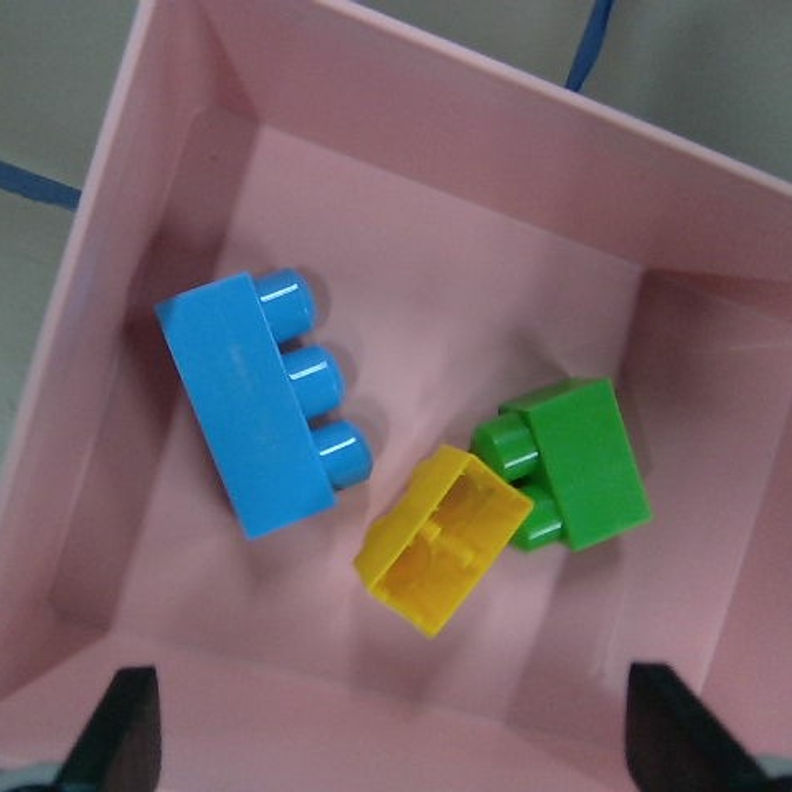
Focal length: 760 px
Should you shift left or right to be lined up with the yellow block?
Right.
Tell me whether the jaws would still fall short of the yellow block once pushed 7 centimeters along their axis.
Yes.
